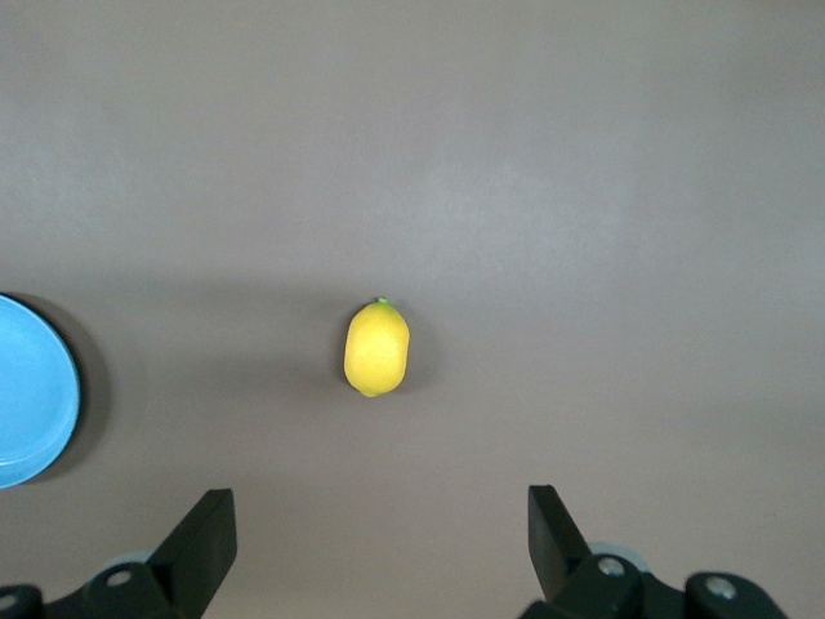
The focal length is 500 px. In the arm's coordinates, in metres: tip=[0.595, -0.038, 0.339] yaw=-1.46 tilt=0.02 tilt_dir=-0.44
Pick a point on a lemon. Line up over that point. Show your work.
Lemon: at (379, 332)
Where the gripper would land: (397, 346)
Gap right in the image ≈ -0.016 m
Gap up in the image ≈ 0.014 m
Image right, in the arm's axes = (cos(yaw), sin(yaw)) = (cos(-1.46), sin(-1.46)) = (0.111, -0.994)
Image up, in the arm's axes = (-sin(yaw), cos(yaw)) = (0.994, 0.111)
Move = gap right × image right + gap up × image up = -0.016 × (0.111, -0.994) + 0.014 × (0.994, 0.111) = (0.012, 0.017) m
Target = tip + move = (0.595, -0.038) + (0.012, 0.017) = (0.607, -0.021) m
Distance to move = √(0.012² + 0.017²) = 0.021 m
Already lined up (within 0.02 m)? 0.021 ≥ 0.02, so no
